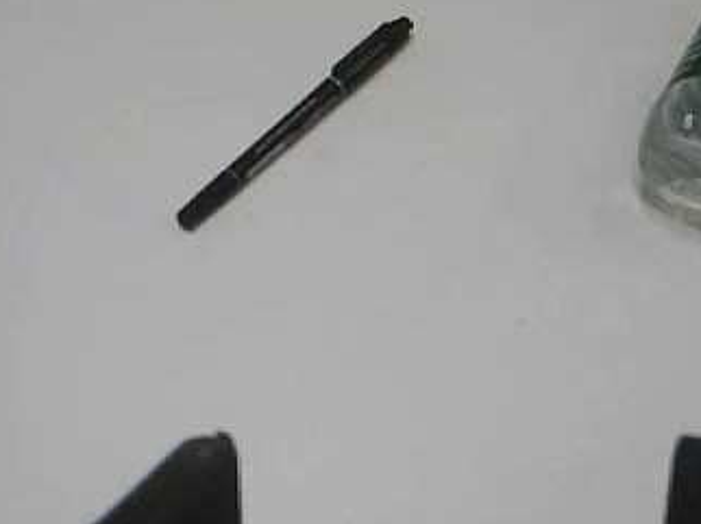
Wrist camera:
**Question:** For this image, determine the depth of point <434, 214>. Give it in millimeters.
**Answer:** 427 millimeters or so.

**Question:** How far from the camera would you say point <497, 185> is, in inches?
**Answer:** It's 17.0 inches away.

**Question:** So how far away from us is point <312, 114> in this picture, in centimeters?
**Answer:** 45.1 centimeters, roughly.

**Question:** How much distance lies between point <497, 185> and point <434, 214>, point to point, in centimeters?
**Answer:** About 3.0 centimeters, straight-line.

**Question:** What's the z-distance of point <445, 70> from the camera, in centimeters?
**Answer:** Around 46.9 centimeters.

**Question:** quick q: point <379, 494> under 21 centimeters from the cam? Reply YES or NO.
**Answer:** NO

